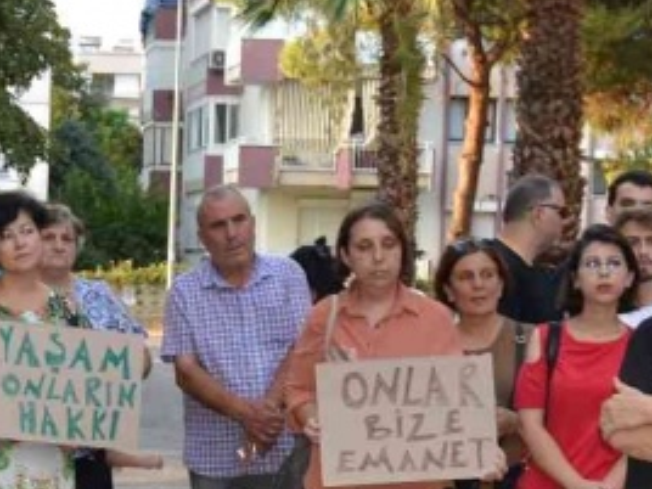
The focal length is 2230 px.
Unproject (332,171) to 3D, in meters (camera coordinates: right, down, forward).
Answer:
(0.16, -2.05, 62.89)

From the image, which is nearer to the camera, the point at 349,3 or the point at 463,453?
the point at 463,453

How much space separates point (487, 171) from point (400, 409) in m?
57.3

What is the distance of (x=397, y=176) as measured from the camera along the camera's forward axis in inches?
1512

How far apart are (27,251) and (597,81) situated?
120 ft

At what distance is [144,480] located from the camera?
18034 mm

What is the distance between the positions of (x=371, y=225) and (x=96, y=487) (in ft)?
6.43

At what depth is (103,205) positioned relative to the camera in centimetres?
7434

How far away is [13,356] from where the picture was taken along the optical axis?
7569 millimetres

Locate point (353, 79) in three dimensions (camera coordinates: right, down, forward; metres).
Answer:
(0.55, -3.30, 44.74)

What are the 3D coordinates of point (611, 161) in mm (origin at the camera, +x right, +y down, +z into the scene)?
(5990, -1757, 47807)

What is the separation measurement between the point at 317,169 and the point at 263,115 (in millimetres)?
2260

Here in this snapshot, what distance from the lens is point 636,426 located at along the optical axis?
222 inches

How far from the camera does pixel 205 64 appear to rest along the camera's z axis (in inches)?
2771

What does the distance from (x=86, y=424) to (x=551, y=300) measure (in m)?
2.01

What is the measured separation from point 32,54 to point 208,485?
762 inches

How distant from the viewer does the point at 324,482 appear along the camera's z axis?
7053 mm

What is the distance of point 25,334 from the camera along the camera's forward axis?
7596mm

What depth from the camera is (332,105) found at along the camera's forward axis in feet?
192
